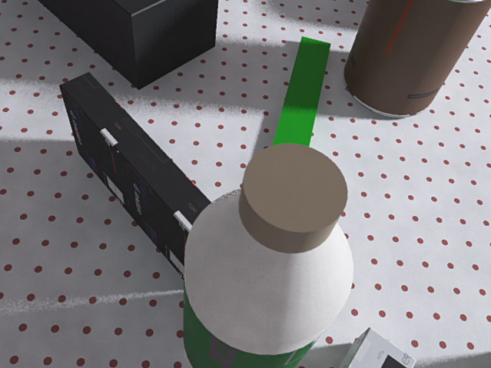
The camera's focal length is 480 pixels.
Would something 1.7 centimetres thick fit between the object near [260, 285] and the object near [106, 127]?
No.
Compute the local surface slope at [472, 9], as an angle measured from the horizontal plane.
90 deg.
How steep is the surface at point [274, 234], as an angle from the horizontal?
90 deg.
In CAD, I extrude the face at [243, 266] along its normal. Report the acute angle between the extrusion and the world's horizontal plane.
30 deg.
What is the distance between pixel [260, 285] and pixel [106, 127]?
14.4 centimetres.
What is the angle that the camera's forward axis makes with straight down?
34 deg.
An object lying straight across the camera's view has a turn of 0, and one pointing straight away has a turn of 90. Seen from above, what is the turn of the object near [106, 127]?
48 deg.
